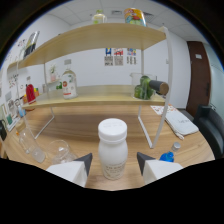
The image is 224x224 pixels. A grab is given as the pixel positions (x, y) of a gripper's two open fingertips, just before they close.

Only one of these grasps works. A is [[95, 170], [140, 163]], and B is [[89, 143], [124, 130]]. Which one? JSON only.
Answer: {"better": "B", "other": "misses"}

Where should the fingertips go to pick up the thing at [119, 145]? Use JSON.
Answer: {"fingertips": [[92, 144], [133, 143]]}

